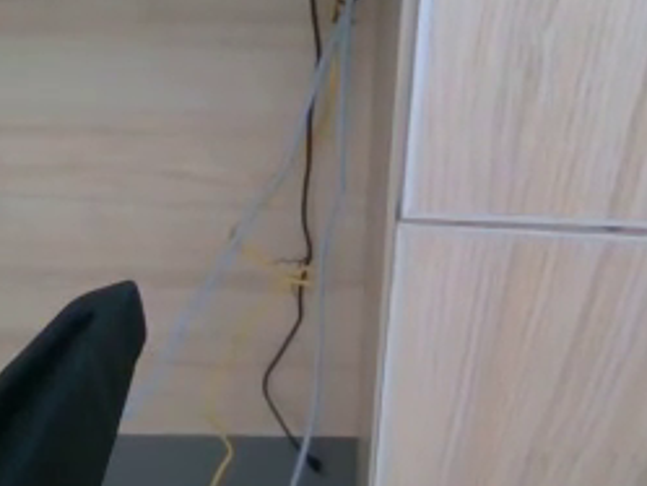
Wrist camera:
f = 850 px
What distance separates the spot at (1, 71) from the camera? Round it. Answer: Seen from the camera, the spot at (1, 71) lies at a depth of 94 centimeters.
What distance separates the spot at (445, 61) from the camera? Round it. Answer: Seen from the camera, the spot at (445, 61) lies at a depth of 33 centimeters.
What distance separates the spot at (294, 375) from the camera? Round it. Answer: Seen from the camera, the spot at (294, 375) lies at a depth of 120 centimeters.
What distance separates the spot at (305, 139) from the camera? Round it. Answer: Seen from the camera, the spot at (305, 139) lies at a depth of 96 centimeters.
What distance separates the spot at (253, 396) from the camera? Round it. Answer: Seen from the camera, the spot at (253, 396) lies at a depth of 123 centimeters.
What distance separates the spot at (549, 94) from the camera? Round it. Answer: Seen from the camera, the spot at (549, 94) lies at a depth of 33 centimeters.
